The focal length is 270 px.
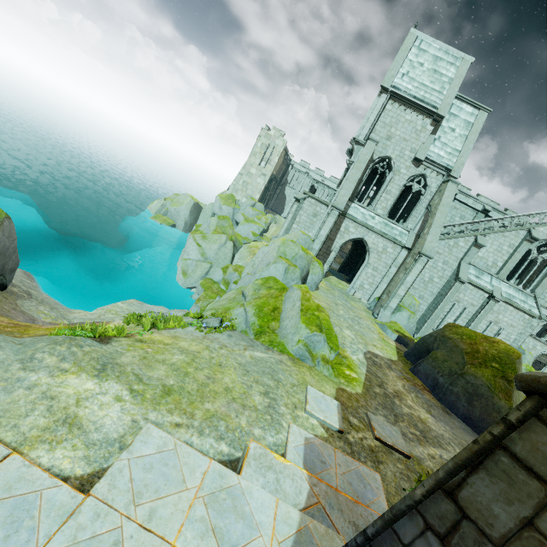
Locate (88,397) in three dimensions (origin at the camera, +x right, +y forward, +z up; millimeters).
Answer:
(-2981, 4406, -2003)

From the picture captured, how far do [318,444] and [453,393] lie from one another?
922 cm

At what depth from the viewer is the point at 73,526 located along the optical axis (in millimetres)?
2863

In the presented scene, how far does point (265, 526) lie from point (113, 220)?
70.0 m

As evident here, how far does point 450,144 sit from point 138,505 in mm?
28175

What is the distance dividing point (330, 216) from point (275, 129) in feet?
108

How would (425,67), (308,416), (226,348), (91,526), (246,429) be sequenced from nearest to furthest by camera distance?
(91,526) → (246,429) → (308,416) → (226,348) → (425,67)

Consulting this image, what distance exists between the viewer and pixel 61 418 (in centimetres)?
395

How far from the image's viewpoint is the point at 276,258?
15.2 metres

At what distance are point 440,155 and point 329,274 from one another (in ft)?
45.5

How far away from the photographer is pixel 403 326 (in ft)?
66.9

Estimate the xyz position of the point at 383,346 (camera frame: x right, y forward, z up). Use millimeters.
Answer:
(6083, 15148, -4047)

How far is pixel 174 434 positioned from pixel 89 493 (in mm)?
1463

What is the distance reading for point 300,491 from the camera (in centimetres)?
446

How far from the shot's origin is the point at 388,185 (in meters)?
23.0

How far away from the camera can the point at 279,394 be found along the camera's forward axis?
22.3 feet

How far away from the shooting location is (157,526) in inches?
127

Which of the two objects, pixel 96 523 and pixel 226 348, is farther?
pixel 226 348

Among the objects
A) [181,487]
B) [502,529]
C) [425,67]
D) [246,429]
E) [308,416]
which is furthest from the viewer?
[425,67]

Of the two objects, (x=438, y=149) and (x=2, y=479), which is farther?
(x=438, y=149)

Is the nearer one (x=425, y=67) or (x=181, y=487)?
(x=181, y=487)

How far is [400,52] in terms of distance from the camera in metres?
21.7

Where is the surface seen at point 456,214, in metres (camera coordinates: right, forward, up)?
(17.08, 25.48, 5.46)
